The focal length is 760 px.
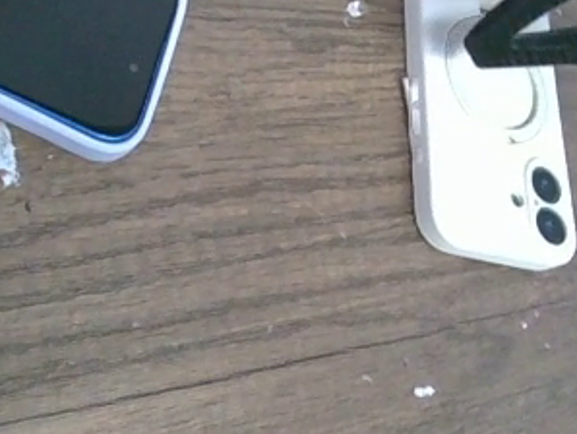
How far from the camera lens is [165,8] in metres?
0.248

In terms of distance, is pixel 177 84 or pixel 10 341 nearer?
pixel 10 341

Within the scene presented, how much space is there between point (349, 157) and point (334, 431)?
0.329ft

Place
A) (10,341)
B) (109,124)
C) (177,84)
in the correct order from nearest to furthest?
(10,341) → (109,124) → (177,84)

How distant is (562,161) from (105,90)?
7.93 inches

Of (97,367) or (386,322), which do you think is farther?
(386,322)

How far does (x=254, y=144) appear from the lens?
26.7cm

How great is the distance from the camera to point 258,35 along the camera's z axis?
28.2cm

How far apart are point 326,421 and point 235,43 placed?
0.136 metres

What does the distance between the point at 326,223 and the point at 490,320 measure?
8.1 centimetres

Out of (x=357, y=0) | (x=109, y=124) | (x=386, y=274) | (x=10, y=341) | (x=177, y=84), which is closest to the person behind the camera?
(x=10, y=341)

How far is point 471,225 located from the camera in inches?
11.67

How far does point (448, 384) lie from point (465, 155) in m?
0.088

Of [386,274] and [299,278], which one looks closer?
[299,278]

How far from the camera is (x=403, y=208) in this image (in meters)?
0.296

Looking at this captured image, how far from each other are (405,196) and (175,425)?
0.129 metres

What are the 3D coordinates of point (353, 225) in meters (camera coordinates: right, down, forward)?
(0.023, 0.003, 0.281)

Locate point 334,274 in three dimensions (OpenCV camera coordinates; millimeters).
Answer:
(16, 20, 270)

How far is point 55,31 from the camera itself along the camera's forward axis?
8.82 inches

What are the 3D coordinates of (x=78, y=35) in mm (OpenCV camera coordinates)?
(-64, -55, 228)

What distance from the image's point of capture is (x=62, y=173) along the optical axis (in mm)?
227

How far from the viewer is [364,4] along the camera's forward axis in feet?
1.037

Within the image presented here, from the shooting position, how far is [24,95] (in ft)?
0.697
